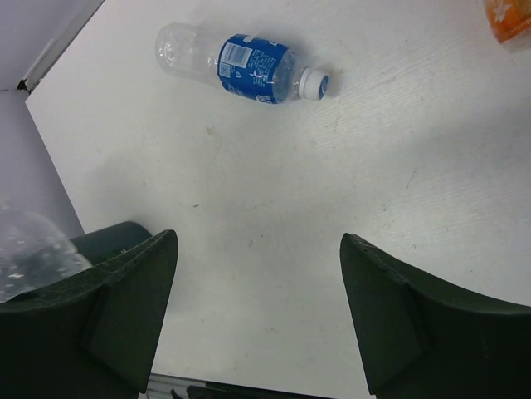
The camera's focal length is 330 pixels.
Input: how much to nudge the hand left or right for the orange-filled bottle
Measure in millimeters.
Output: My estimate is 173 mm to the right.
Input: Given the gripper's current pointing direction, how far ahead of the fingertips is the orange-filled bottle? Measure in millimeters.
Output: Close to 159 mm.
